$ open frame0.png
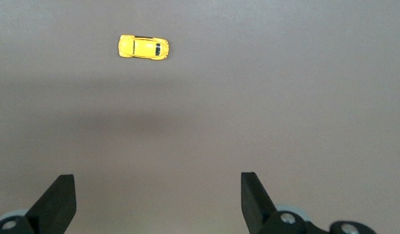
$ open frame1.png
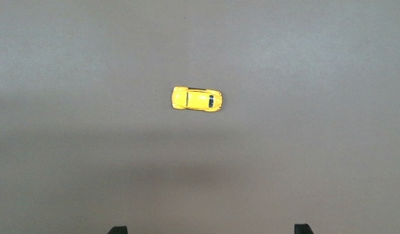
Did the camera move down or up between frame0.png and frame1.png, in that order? up
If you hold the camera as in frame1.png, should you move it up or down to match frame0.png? down
